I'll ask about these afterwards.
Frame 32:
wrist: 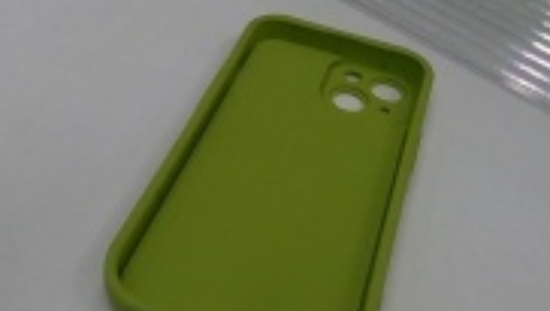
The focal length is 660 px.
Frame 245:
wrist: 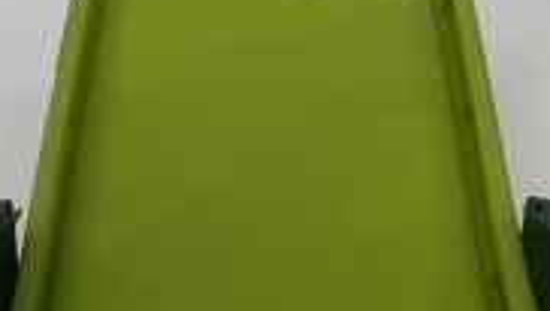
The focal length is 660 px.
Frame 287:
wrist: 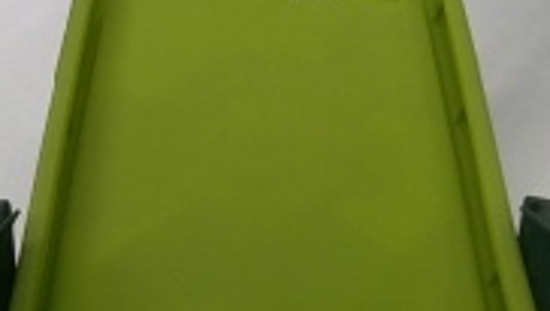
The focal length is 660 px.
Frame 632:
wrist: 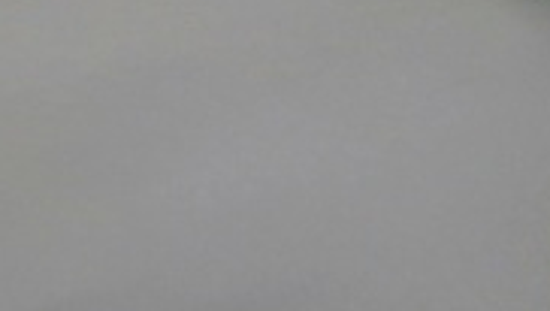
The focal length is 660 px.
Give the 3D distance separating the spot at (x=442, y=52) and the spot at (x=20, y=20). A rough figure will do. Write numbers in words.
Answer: two hundred twenty-six millimetres
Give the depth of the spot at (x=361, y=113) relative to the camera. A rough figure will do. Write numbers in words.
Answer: two hundred ninety millimetres
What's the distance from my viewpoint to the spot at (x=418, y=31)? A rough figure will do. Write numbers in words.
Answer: three hundred sixty-six millimetres
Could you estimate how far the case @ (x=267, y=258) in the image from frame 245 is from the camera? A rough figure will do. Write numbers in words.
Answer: ninety-five millimetres
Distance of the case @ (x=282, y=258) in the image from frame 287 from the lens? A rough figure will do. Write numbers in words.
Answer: ninety-six millimetres
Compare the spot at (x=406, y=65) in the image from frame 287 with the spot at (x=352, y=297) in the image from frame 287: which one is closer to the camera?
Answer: the spot at (x=352, y=297) in the image from frame 287
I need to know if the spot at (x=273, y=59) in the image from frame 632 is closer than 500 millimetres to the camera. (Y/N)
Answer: Y
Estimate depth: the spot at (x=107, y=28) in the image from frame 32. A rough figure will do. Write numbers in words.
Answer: two hundred seventy-six millimetres
